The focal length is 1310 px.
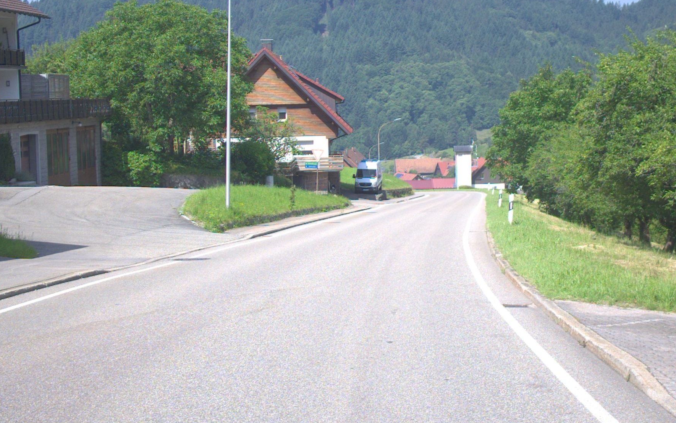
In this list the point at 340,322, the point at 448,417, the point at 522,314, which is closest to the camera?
the point at 448,417

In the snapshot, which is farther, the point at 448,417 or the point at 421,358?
the point at 421,358

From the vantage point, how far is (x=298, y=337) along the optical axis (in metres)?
13.3

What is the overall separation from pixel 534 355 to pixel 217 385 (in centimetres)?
337

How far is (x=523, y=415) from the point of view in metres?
8.94

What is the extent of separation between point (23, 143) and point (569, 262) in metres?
44.3

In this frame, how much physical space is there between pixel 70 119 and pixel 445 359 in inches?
2439

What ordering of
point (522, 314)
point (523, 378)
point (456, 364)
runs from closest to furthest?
point (523, 378)
point (456, 364)
point (522, 314)

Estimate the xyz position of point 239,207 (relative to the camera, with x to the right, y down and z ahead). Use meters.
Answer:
(-3.43, -0.12, 45.39)

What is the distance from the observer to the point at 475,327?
14369mm

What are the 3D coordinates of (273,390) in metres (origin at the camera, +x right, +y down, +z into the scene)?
(-0.50, 1.37, 10.09)

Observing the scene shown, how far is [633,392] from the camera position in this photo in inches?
396

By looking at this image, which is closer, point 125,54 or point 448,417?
point 448,417

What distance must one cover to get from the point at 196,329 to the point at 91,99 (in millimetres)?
60336

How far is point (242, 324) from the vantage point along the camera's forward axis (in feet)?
47.4

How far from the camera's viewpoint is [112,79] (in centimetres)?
7871

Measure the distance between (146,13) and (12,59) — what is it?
15829 millimetres

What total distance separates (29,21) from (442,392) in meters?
62.3

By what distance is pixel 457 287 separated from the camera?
19562mm

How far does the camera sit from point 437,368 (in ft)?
36.8

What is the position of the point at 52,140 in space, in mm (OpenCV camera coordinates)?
(-14921, -3678, 68400)

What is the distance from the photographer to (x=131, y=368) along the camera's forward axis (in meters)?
11.1

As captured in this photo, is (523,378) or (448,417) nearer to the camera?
(448,417)
